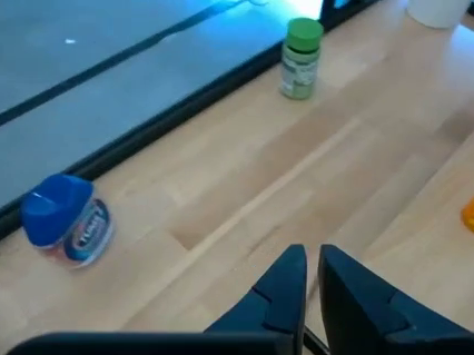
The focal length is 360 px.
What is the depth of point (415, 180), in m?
0.446
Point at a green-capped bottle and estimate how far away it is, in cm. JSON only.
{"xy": [304, 35], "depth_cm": 43.0}
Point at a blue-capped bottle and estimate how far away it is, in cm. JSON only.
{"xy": [67, 222], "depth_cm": 30.3}
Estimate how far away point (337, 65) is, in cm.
55.4
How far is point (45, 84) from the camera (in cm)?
161.7
